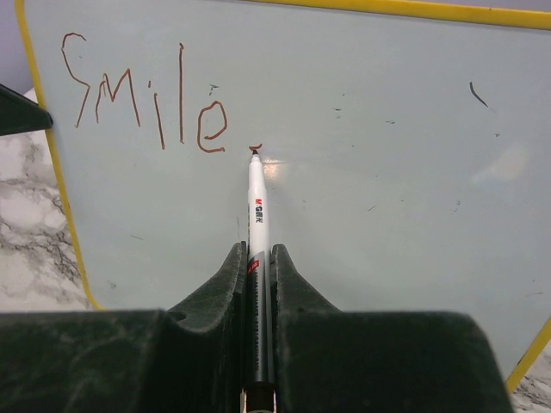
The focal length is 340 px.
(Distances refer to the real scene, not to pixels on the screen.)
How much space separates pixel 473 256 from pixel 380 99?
9.8cm

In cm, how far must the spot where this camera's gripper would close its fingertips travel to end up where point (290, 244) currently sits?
6.6

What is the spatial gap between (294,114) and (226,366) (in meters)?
0.14

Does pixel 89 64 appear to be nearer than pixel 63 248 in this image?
Yes

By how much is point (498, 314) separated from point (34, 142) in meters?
0.62

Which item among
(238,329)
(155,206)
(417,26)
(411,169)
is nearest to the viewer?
(238,329)

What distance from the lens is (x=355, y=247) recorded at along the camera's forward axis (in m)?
0.20

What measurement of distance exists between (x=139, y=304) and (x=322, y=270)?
0.577 feet

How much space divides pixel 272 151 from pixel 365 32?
0.245ft

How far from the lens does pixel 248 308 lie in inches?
4.16

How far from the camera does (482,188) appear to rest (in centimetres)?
16.1

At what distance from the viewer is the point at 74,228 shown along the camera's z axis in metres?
0.28

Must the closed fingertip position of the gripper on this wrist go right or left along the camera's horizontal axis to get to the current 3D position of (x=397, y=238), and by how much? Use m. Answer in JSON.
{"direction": "right", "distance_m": 0.073}

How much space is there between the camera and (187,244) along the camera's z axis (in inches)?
9.65

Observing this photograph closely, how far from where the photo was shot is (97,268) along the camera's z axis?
0.29 meters

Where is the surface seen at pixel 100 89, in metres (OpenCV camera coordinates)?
(-0.113, -0.076, 0.212)

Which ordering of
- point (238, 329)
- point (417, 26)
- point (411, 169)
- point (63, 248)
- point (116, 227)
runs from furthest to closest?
point (63, 248) > point (116, 227) > point (411, 169) > point (417, 26) > point (238, 329)

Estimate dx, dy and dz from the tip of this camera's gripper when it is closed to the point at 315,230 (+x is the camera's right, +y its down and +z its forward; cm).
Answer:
(2.8, -0.7, 5.4)

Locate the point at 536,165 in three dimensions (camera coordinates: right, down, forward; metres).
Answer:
(0.116, -0.019, 0.149)

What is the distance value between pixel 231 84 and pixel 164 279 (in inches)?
6.57

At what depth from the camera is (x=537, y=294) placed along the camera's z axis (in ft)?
0.59

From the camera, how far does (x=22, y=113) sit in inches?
8.80

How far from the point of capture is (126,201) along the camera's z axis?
24.6 centimetres

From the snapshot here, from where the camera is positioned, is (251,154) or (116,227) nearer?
(251,154)

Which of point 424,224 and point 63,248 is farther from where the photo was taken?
point 63,248

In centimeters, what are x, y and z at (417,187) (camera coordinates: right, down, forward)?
(7.1, -1.1, 17.2)

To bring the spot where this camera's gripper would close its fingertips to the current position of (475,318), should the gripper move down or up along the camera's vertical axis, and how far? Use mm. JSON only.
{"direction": "down", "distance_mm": 46}
